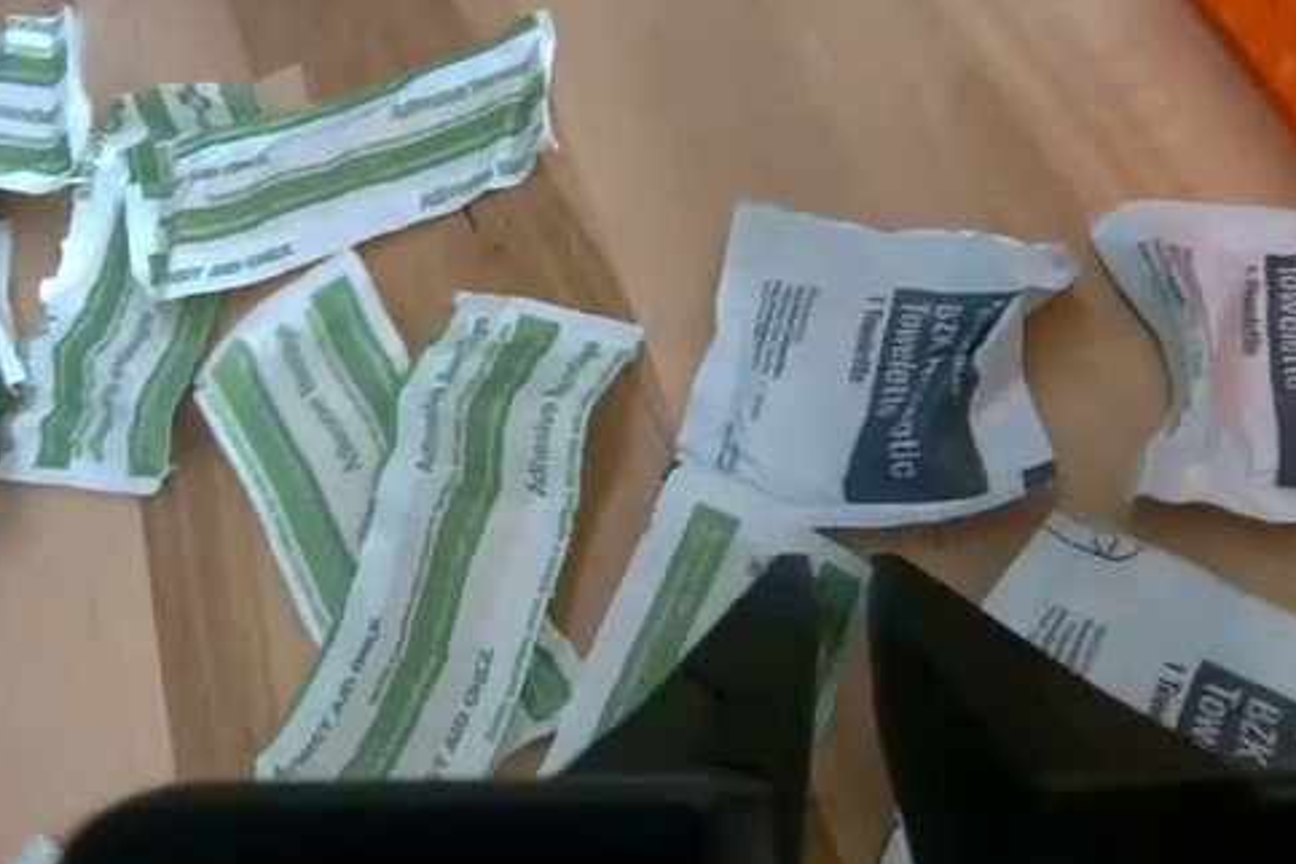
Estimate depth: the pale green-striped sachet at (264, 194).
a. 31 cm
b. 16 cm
b.
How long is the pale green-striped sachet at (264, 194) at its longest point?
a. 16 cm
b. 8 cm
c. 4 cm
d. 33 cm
b.
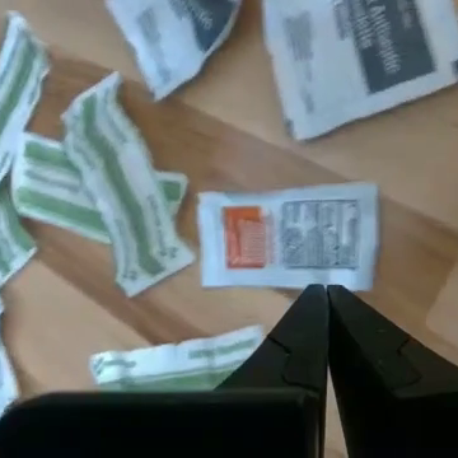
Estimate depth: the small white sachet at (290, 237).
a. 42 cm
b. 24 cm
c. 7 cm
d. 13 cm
d.
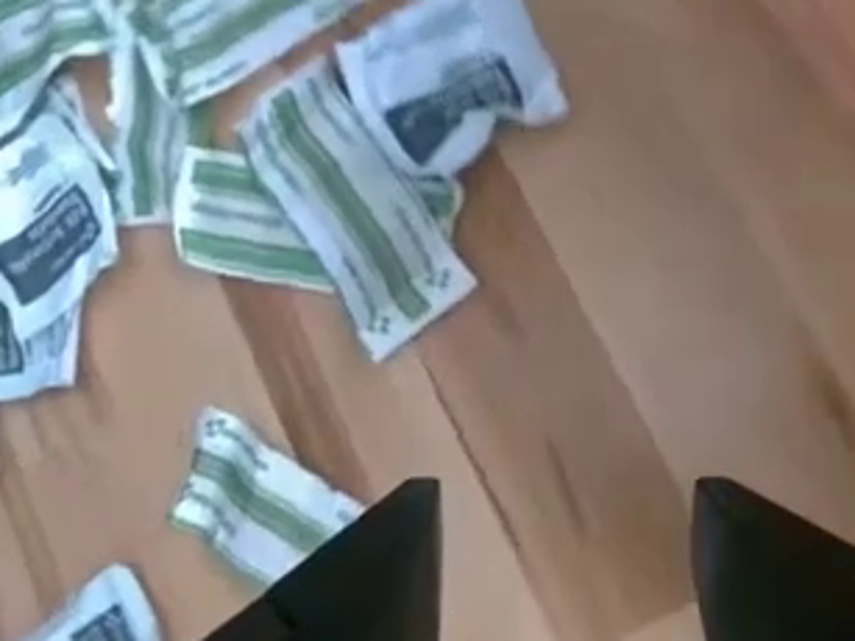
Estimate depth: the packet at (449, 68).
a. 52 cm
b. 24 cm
b.
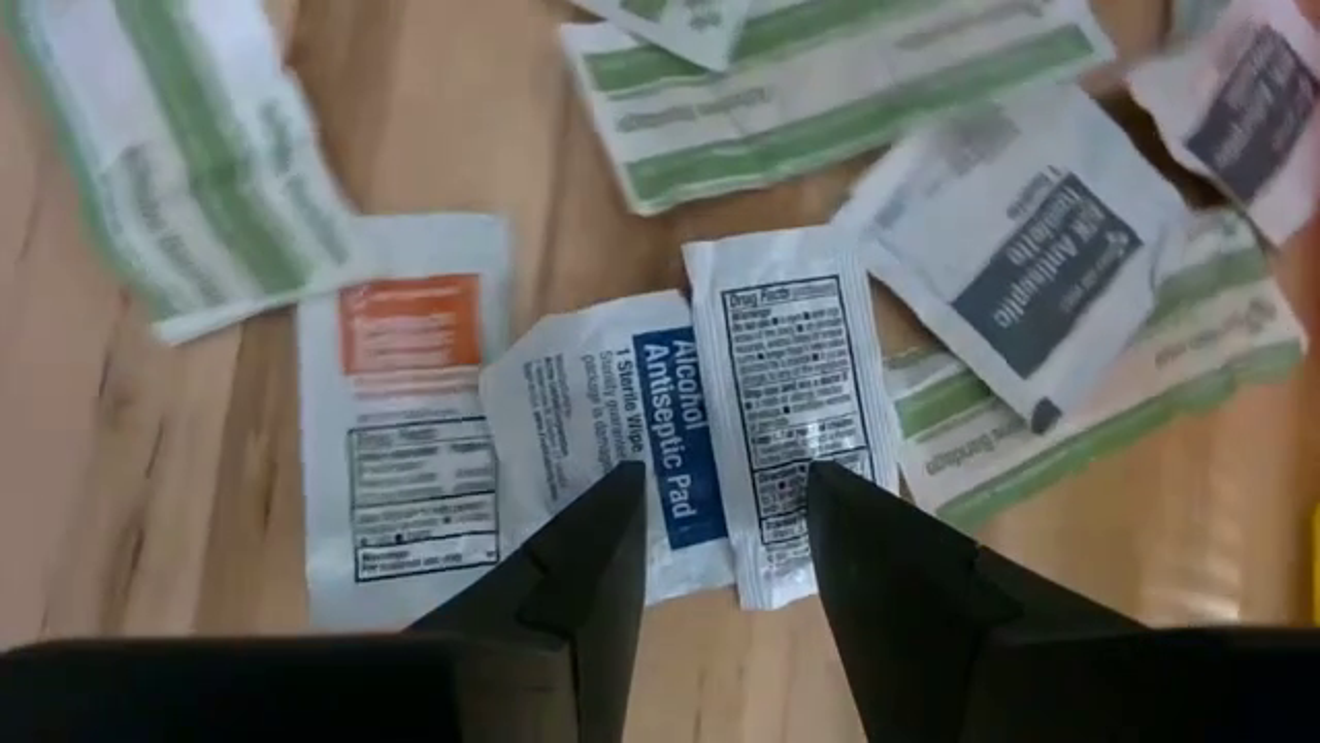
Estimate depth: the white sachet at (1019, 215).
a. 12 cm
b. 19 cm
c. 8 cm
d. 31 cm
a.
